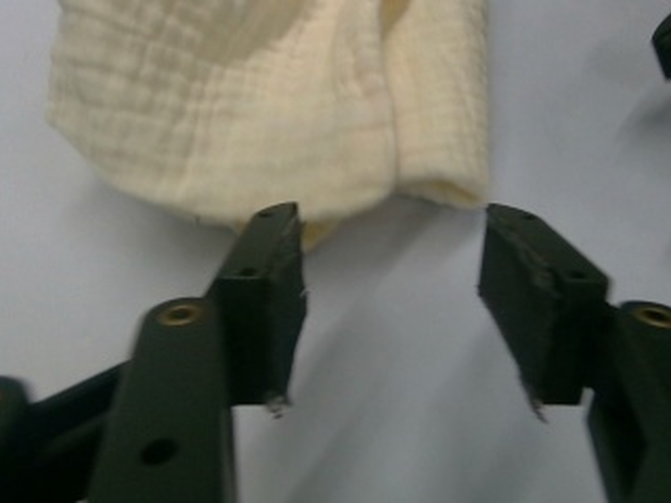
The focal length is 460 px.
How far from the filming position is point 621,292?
13.8cm

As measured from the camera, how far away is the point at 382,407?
12.6 cm

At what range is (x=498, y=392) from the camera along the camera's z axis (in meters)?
0.126

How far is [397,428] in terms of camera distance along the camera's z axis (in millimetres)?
123

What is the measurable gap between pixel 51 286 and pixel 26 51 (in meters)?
0.129

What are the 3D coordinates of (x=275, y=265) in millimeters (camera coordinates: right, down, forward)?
(-10, 2, 81)

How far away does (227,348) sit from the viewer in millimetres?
80

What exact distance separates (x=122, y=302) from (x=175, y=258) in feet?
0.069

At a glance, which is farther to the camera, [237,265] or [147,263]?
[147,263]

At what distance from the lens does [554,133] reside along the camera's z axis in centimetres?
17.1

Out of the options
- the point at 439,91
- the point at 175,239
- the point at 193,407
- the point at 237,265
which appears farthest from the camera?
the point at 175,239

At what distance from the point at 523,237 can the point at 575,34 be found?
0.544ft

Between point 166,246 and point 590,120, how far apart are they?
0.545 ft

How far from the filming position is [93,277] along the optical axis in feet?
0.505

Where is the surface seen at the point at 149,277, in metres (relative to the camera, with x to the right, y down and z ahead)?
(-0.060, 0.009, 0.152)

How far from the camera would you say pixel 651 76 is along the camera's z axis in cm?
18.3

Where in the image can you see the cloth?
(277, 107)

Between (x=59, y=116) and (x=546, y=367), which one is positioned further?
(x=59, y=116)
